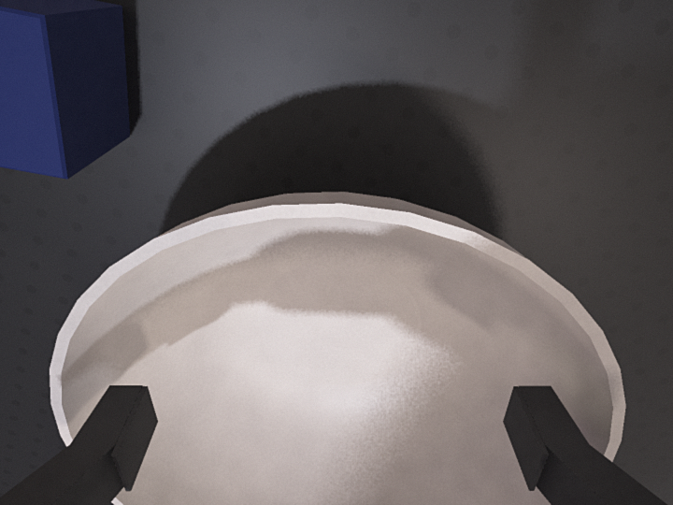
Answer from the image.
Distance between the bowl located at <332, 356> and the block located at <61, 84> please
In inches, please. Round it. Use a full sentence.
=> Measured in 3D, the distance from the bowl located at <332, 356> to the block located at <61, 84> is 5 inches.
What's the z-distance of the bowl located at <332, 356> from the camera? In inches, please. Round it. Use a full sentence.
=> The camera sees the bowl located at <332, 356> at a depth of 7 inches.
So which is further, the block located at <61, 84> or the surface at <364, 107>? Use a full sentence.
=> From the camera's viewpoint, the farther of the block located at <61, 84> and the surface at <364, 107> is the surface at <364, 107>.
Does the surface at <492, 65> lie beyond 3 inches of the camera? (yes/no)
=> Yes.
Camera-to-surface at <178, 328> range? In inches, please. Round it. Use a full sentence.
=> The camera sees the surface at <178, 328> at a depth of 6 inches.
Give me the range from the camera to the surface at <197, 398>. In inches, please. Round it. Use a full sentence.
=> Relative to the camera, the surface at <197, 398> sits at a depth of 7 inches.
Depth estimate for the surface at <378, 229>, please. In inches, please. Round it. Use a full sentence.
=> In this image, the depth of the surface at <378, 229> is roughly 6 inches.
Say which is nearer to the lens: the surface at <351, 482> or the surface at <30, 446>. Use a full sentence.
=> The surface at <351, 482> and the surface at <30, 446> differ in depth, and the closer of them is the surface at <351, 482>.
